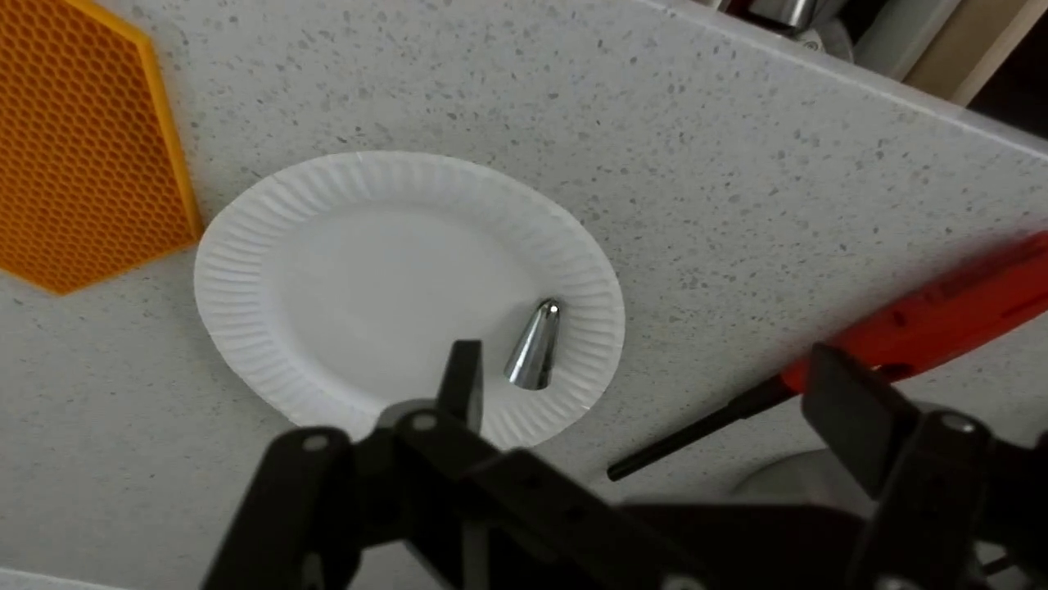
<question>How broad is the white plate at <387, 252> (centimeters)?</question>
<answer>About 22.0 centimeters.</answer>
